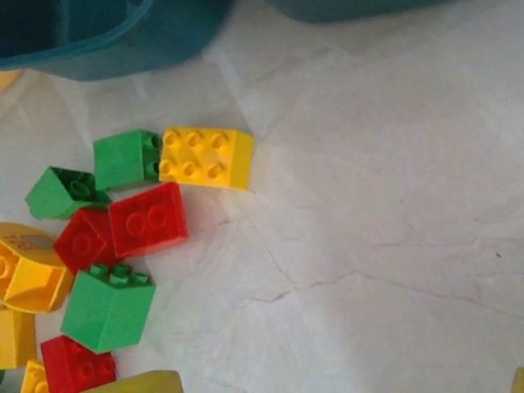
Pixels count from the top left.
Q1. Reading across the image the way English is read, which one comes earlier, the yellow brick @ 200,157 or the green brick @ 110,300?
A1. the green brick

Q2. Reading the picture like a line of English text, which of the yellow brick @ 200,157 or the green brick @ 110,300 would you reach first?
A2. the green brick

